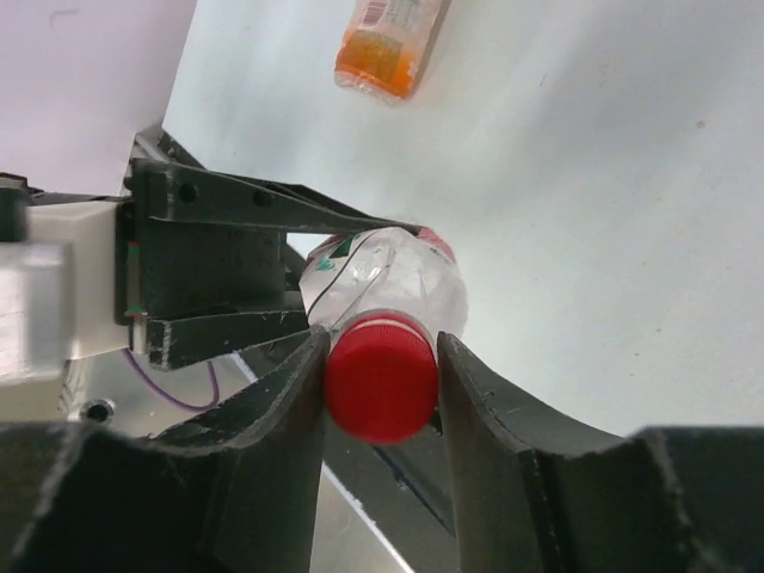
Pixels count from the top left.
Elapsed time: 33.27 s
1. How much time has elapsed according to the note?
The elapsed time is 33.27 s.
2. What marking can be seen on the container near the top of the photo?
It has a barcode printed on a pale label.
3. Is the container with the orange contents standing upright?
No, it's lying down.
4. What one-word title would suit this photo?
Grip
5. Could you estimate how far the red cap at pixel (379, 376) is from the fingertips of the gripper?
2.8 cm
